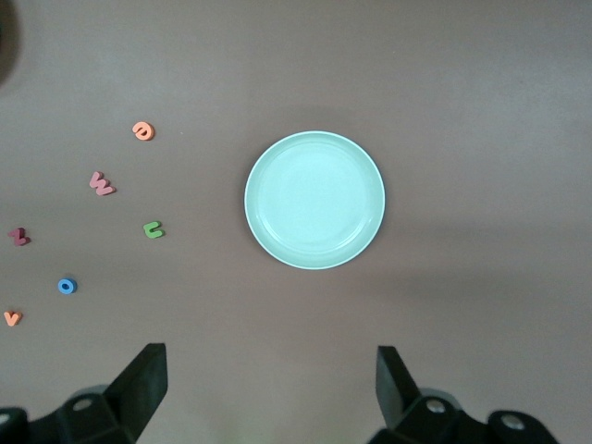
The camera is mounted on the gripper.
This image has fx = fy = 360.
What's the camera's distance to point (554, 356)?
Around 571mm
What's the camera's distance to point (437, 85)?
Around 491mm
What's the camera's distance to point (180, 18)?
Around 481mm
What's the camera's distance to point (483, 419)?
Around 596mm
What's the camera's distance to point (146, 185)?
Around 533mm
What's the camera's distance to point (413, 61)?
Around 485mm
